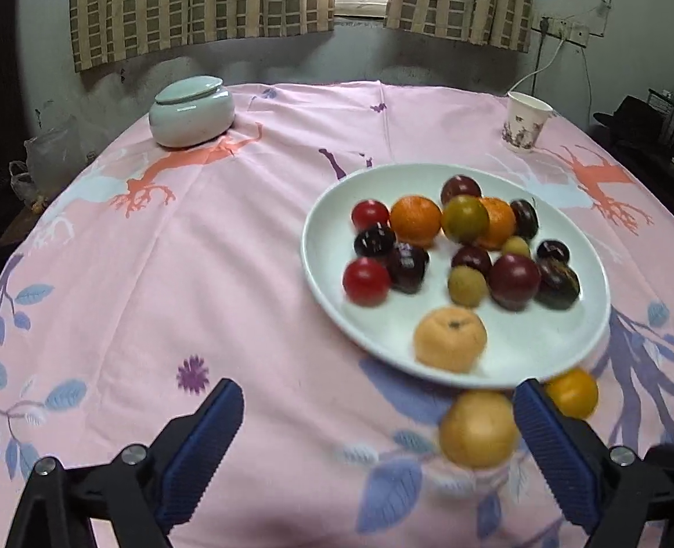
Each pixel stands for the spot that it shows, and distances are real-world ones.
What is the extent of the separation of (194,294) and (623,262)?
1.378 feet

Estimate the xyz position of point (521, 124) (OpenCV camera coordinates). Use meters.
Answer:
(0.265, -0.223, 0.441)

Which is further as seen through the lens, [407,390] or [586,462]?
[407,390]

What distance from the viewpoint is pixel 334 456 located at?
7.13 inches

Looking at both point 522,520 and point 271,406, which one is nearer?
point 522,520

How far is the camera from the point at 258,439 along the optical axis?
0.618 ft

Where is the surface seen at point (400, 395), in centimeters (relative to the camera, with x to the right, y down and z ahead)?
(3.8, 7.5, 21.0)

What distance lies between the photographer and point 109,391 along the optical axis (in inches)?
8.01

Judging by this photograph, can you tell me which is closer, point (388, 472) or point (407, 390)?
point (388, 472)

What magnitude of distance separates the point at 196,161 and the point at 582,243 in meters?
0.462

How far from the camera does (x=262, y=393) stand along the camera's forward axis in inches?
8.31

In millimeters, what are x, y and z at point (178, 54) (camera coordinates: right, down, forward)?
(-560, -737, 963)

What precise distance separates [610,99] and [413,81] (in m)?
0.840

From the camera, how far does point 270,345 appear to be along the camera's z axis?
0.779 ft

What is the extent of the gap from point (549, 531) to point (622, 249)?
1.046 ft

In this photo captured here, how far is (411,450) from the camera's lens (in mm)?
182

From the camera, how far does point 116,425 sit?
0.611 ft

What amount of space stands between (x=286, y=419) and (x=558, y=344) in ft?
0.642

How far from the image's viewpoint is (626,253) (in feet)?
0.988

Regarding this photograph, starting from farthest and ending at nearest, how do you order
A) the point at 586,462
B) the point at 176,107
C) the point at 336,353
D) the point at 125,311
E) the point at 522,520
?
the point at 176,107 → the point at 125,311 → the point at 336,353 → the point at 522,520 → the point at 586,462

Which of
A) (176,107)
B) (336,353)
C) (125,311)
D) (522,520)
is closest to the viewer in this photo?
(522,520)

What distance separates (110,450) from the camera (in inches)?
6.83

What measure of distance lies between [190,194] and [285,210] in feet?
0.409
